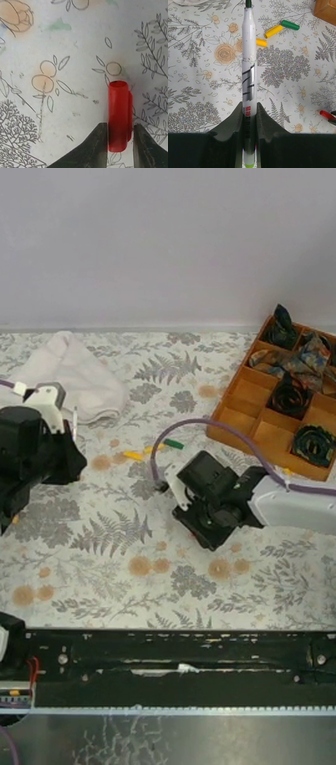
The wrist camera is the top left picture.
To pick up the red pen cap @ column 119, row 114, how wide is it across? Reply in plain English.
Roughly 0.014m.
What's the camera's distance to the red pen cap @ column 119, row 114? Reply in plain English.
The depth is 0.139m.
